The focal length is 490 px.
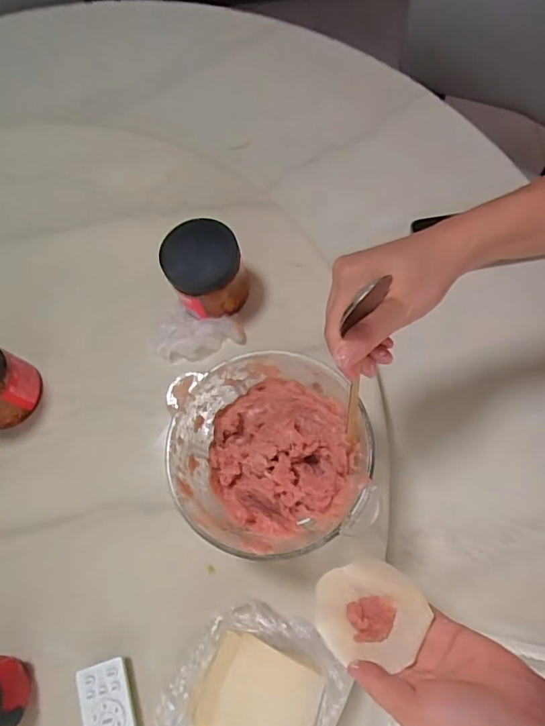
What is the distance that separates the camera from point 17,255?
0.652 meters

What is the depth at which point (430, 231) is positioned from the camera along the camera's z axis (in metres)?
0.340

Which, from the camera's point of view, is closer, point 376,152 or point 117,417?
point 117,417

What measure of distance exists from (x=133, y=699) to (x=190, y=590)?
101mm

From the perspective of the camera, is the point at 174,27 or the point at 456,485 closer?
the point at 456,485

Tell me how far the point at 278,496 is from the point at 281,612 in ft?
0.367

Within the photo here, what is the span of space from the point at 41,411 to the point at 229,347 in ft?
0.752

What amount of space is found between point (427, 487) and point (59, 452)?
415 millimetres

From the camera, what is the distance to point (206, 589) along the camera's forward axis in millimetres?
479

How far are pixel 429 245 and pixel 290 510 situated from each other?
0.280 m

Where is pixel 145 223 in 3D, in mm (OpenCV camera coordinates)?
(-166, -182, 632)

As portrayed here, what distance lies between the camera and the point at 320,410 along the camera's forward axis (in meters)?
0.467

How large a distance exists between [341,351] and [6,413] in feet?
1.299

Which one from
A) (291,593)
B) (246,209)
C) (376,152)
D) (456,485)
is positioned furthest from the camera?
(376,152)

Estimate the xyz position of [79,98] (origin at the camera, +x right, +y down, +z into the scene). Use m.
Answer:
(-0.322, -0.440, 0.809)

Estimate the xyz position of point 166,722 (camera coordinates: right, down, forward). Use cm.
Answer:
(-9.4, 31.9, 43.1)

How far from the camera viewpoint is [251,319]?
0.568m

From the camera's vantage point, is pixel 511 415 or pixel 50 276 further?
pixel 50 276

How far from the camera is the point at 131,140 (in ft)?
2.191

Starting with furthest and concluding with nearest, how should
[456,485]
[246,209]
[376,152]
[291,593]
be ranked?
[376,152], [246,209], [456,485], [291,593]

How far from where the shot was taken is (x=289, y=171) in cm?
68.1

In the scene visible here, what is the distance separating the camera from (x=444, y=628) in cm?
33.2

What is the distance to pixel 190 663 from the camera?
17.34 inches
